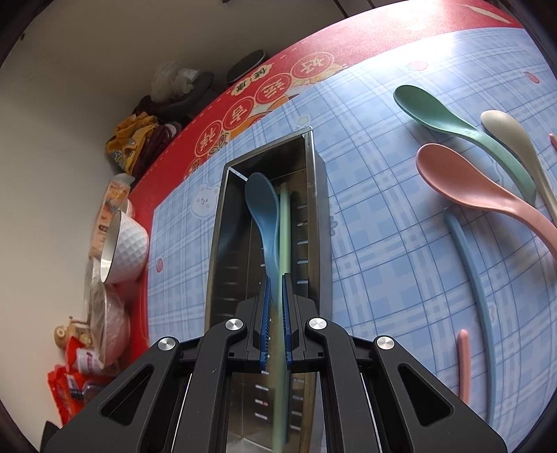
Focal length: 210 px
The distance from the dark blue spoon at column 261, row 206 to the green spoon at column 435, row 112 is 0.177 metres.
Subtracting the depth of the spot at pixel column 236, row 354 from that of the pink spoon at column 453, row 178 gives 0.037 metres.
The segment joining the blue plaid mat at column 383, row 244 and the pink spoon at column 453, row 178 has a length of 0.069 metres.
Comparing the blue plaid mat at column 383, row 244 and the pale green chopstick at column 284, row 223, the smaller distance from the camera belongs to the blue plaid mat.
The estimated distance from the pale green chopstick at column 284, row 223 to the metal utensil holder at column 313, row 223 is 0.054 metres.
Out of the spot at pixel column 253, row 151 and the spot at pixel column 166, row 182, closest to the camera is the spot at pixel column 253, row 151.
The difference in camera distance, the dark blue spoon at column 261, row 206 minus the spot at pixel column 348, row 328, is 0.061 metres.
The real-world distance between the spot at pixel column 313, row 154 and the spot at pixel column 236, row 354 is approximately 0.131 metres.
